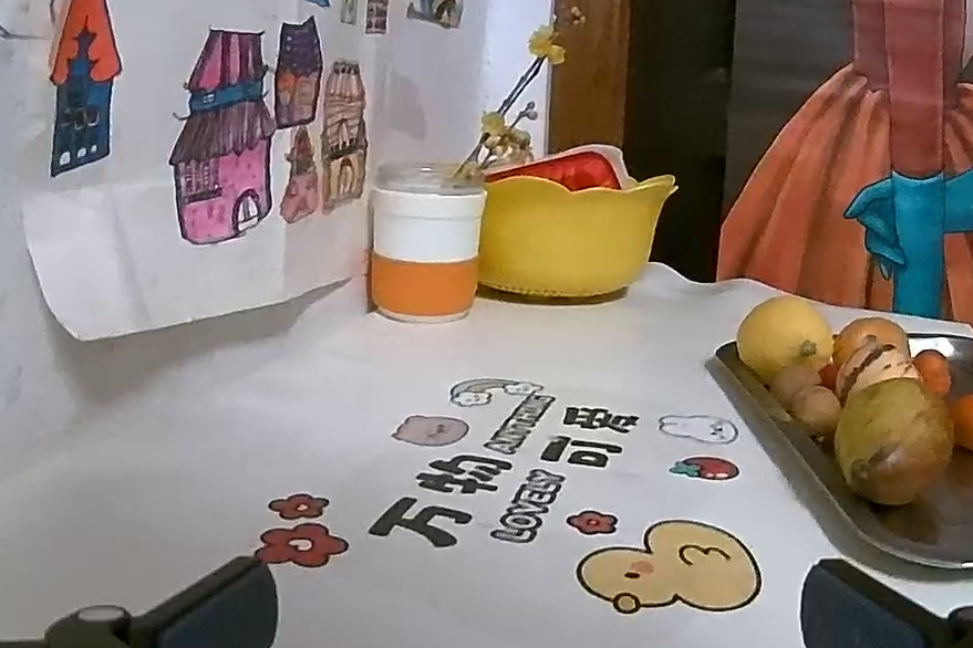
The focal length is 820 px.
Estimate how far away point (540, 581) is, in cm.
25.7
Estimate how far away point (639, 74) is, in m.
0.857
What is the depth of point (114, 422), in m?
0.345
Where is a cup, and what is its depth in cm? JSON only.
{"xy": [423, 210], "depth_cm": 55.8}
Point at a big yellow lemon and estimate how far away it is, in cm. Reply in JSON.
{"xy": [786, 331], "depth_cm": 45.5}
